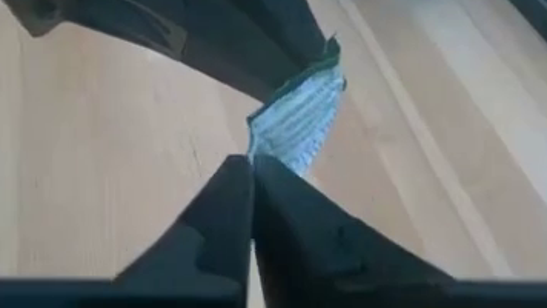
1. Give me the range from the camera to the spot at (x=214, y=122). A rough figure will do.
14 in
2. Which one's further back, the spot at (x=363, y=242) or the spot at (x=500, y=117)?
the spot at (x=500, y=117)
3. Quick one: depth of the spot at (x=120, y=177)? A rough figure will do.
12 in
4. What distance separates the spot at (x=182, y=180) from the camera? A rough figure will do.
12 in
